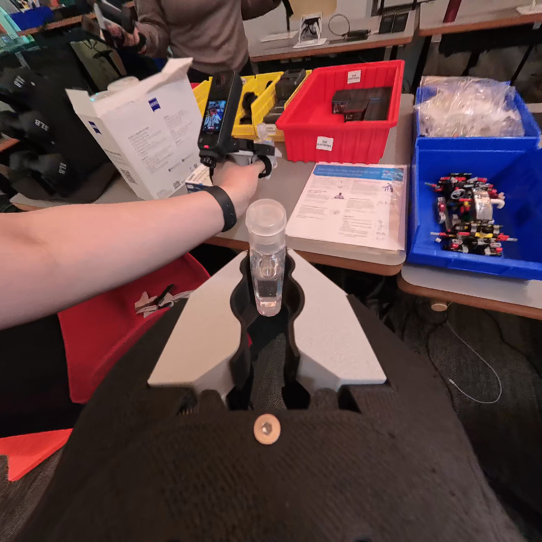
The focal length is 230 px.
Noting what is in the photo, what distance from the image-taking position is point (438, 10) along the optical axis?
5.005ft

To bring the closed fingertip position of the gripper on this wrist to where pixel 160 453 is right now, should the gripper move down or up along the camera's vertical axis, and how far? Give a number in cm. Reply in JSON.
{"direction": "down", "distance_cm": 5.1}

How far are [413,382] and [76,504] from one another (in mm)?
78

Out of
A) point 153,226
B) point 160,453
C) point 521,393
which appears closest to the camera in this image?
point 160,453

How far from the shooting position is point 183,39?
0.91 meters

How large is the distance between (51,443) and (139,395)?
1.43 meters

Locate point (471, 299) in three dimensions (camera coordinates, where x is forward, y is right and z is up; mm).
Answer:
(386, 340, -48)

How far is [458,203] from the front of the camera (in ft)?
1.53

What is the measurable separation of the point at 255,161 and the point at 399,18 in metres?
1.90

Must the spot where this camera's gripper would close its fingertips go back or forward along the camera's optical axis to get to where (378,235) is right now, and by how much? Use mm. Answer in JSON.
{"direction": "forward", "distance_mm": 281}

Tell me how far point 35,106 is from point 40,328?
0.58m

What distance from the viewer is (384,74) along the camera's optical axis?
2.345ft

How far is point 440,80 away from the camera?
0.59 m

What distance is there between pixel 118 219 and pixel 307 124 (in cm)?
48.6

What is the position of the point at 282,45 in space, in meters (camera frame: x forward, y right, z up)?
(1.765, 0.093, 1.749)

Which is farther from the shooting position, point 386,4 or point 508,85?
point 386,4

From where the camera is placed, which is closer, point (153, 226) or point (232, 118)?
point (153, 226)

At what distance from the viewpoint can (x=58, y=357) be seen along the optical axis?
451 mm

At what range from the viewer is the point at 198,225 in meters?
0.29

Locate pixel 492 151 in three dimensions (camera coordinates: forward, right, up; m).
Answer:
(0.472, 0.460, 0.248)

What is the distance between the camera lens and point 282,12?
7.786ft

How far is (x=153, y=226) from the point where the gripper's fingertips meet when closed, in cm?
16.4

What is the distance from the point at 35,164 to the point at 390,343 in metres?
1.00

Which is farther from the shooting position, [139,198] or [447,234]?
[139,198]

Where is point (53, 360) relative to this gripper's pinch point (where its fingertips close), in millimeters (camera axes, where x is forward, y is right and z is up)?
(288, -420, -186)

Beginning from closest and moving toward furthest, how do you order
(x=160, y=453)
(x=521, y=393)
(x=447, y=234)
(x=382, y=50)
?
(x=160, y=453) < (x=447, y=234) < (x=521, y=393) < (x=382, y=50)

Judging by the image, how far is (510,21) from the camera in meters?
1.21
